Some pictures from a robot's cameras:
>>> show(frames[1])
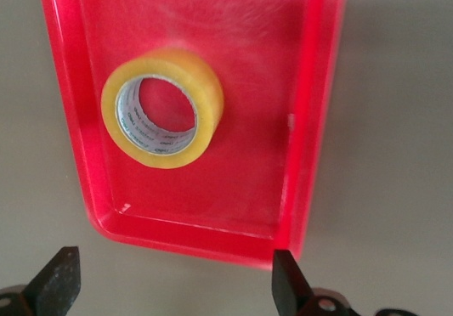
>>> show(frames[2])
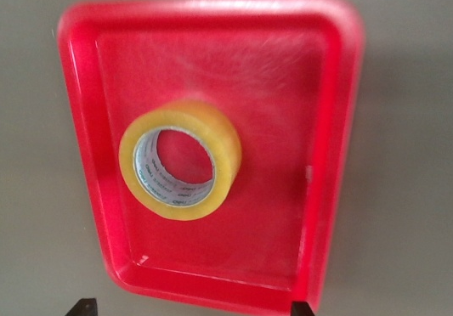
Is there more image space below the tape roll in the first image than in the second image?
yes
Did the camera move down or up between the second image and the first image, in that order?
down
